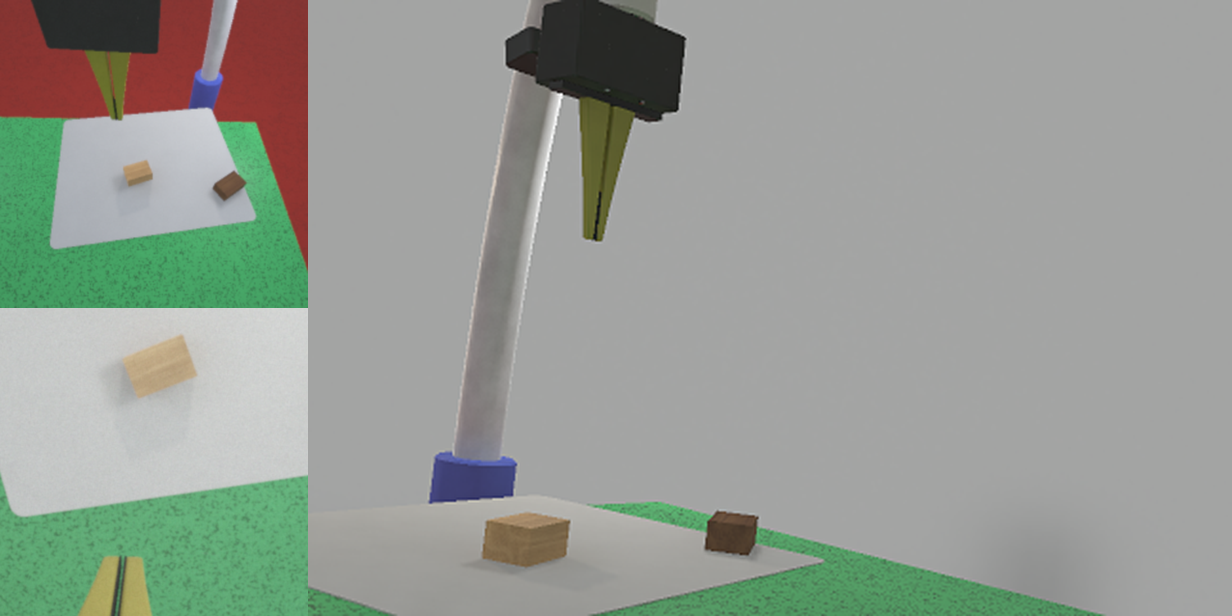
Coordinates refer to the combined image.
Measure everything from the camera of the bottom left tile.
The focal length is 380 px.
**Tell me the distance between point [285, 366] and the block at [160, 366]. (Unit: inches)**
4.9 in

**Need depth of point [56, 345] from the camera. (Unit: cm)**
35.9 cm

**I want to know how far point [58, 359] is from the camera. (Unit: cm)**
36.4 cm

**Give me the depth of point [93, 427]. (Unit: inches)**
15.3 in

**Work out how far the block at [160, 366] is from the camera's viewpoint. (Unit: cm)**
33.8 cm

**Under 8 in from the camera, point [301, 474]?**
No

